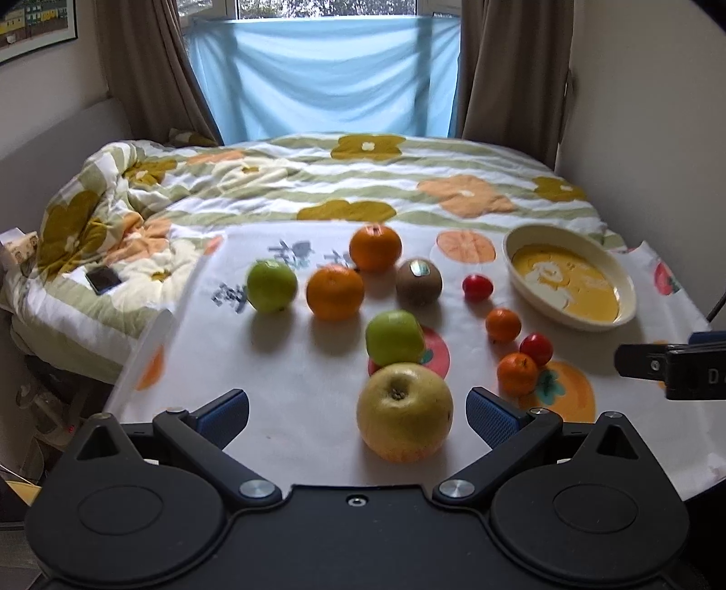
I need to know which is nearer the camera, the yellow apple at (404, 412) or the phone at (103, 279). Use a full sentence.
Of the yellow apple at (404, 412) and the phone at (103, 279), the lower depth value goes to the yellow apple.

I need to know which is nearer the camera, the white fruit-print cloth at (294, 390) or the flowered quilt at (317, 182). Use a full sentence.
Of the white fruit-print cloth at (294, 390) and the flowered quilt at (317, 182), the lower depth value goes to the white fruit-print cloth.

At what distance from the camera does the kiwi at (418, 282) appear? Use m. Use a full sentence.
The camera sees the kiwi at (418, 282) at a depth of 0.337 metres.

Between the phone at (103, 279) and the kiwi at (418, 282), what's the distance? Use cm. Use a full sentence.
From the phone at (103, 279) to the kiwi at (418, 282) it is 80.6 centimetres.

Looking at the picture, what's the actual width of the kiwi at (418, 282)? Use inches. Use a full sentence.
The breadth of the kiwi at (418, 282) is about 1.9 inches.

